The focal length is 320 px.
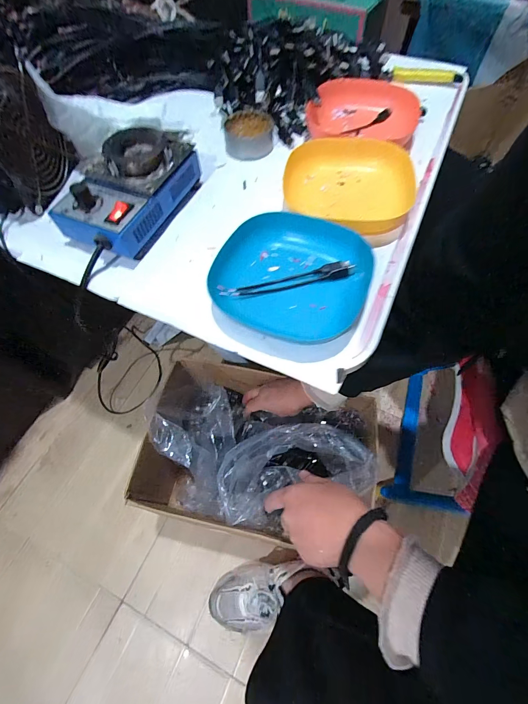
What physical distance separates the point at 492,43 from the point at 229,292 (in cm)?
80.4

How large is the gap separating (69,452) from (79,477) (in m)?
0.066

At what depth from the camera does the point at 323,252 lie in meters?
0.321

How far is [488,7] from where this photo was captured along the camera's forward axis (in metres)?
0.584

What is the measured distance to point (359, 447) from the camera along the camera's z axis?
0.412 m

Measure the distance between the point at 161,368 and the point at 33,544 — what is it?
0.454 m

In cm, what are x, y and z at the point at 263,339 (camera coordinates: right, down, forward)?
(-0.1, -1.2, 28.3)

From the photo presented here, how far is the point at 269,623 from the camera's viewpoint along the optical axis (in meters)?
0.533

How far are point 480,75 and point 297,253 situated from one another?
2.407 ft

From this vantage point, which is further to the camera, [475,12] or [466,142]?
[466,142]

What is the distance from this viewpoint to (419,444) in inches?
28.88

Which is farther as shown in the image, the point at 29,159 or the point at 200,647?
the point at 200,647

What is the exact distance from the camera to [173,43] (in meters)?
0.470

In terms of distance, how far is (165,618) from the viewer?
0.615 metres

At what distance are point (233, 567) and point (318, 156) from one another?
28.77 inches

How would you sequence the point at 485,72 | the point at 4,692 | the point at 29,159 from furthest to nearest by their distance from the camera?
the point at 485,72 > the point at 4,692 > the point at 29,159

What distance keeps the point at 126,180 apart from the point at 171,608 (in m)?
0.748

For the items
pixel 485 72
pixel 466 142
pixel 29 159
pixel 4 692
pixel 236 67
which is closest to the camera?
pixel 29 159

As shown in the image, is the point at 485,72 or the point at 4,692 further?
the point at 485,72

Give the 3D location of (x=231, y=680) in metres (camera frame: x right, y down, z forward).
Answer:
(-0.059, 0.594, 0.570)

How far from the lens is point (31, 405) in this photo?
0.747 meters

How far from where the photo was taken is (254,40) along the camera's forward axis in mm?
445

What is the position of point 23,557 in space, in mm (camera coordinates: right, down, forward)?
(-504, 431, 659)
